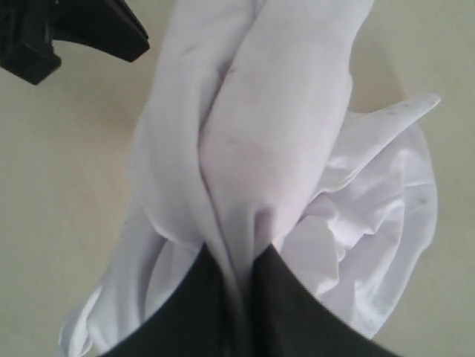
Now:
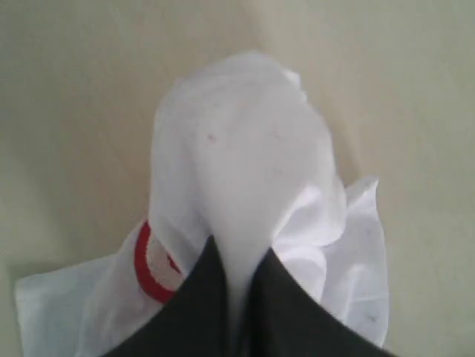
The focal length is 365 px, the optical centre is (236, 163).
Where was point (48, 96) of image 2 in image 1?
[48, 128]
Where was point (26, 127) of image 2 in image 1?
[27, 157]
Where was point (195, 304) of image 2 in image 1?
on the gripper
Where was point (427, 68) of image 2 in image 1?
[412, 88]
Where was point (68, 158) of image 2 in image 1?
[63, 183]
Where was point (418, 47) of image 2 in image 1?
[401, 69]
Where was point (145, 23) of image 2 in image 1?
[135, 61]
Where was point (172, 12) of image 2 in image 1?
[159, 50]
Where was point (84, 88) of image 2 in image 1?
[79, 120]
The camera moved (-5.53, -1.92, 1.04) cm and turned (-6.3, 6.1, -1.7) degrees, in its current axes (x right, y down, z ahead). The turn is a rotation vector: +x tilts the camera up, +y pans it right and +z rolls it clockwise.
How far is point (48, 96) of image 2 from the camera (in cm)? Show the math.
Match in image 1: (48, 128)
Lens distortion: small
Without the rotation = (48, 128) rotated by (6.3, -6.1, 1.7) degrees = (-7, 77)
Disparity in x = -7 - 48 = -55 px
Pixels from centre = -7 - 236 = -243 px
Depth = (focal length * move right - pixels from centre * move ahead) / disparity = (365 * (-5.53) - (-243) * 1.04) / (-55) = (-2018.45 - (-252.72)) / (-55) = -1765.73 / (-55) = 32.1 cm
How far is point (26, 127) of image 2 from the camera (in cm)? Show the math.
Match in image 1: (27, 157)
Lens distortion: small
Without the rotation = (27, 157) rotated by (6.3, -6.1, 1.7) degrees = (-30, 107)
Disparity in x = -30 - 26 = -56 px
Pixels from centre = -30 - 236 = -266 px
Depth = (focal length * move right - pixels from centre * move ahead) / disparity = (365 * (-5.53) - (-266) * 1.04) / (-56) = (-2018.45 - (-276.64)) / (-56) = -1741.81 / (-56) = 31.1 cm
